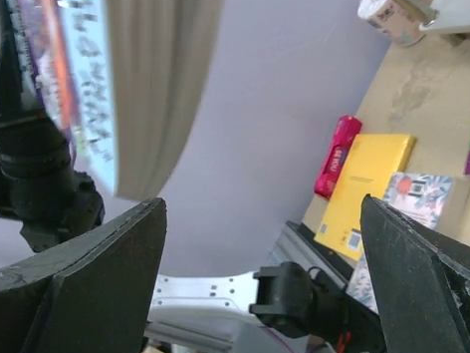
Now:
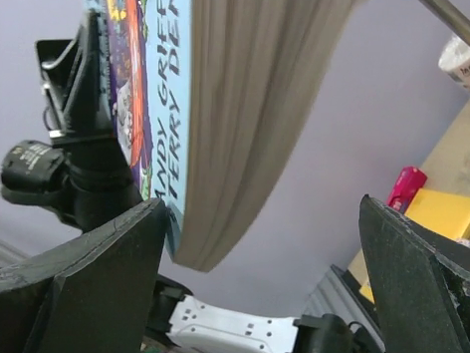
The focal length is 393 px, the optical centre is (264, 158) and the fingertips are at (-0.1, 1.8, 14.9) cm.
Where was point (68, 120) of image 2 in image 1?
out of view
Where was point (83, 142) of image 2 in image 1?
[10, 126]
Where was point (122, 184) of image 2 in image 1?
[59, 167]
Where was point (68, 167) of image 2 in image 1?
out of view
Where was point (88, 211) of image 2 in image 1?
[26, 200]
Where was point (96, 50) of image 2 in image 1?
[9, 29]
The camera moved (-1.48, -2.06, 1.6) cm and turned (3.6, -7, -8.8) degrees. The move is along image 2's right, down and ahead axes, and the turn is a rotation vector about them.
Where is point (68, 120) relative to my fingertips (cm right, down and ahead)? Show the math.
Same point in image 1: out of view, so can't triangulate
Estimated depth ≈ 26.2 cm
Right of the camera = (x − centre x) × depth ÷ focal length = (68 − 264) × 26.2 ÷ 393 = -13.1 cm
Down from the camera = (y − centre y) × depth ÷ focal length = (120 − 158) × 26.2 ÷ 393 = -2.5 cm
From the fingertips = (right, down, depth) − fingertips = (-13.1, -2.5, 26.2) − (-0.1, 1.8, 14.9) = (-13.0, -4.3, 11.3) cm
Is that point where the fingertips would close? no
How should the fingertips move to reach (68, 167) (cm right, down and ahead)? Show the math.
Same point in image 1: out of view, so can't triangulate
Estimated depth ≈ 35.1 cm
Right of the camera ≈ -17.7 cm
Down from the camera ≈ 0.7 cm
From the fingertips = (right, down, depth) − fingertips = (-17.7, 0.7, 35.1) − (-0.1, 1.8, 14.9) = (-17.6, -1.1, 20.2) cm
Is that point where the fingertips would close? no
